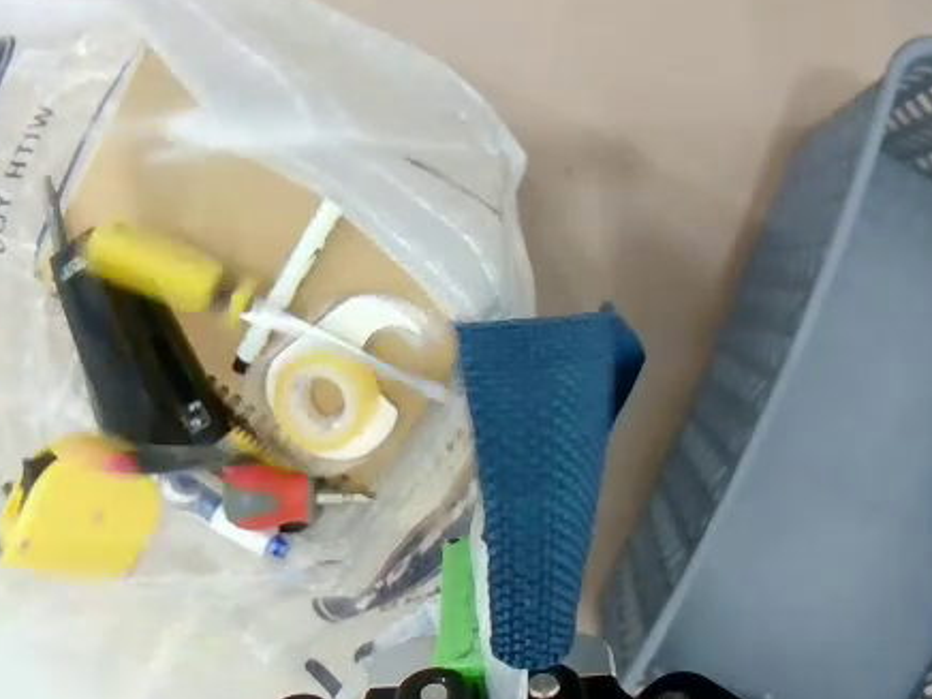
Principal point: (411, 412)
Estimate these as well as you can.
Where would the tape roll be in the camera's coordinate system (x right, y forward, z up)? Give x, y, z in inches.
[-1.7, 13.5, -0.3]

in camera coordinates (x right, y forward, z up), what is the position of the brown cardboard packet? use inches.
[-3.3, 13.7, 3.8]

